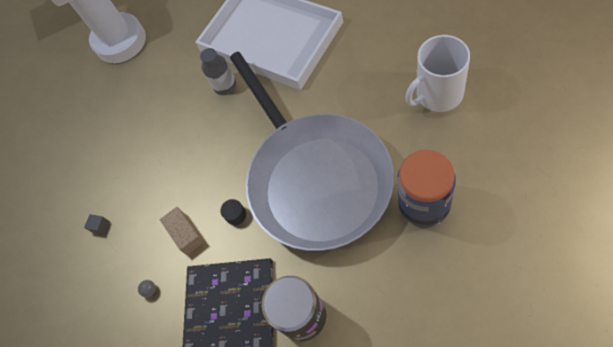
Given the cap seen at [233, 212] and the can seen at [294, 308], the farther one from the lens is the cap.
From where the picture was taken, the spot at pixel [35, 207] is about 974mm away.
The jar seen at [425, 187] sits 738mm from the camera.
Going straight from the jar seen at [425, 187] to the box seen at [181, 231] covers 399mm.
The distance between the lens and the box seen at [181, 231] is 871mm.
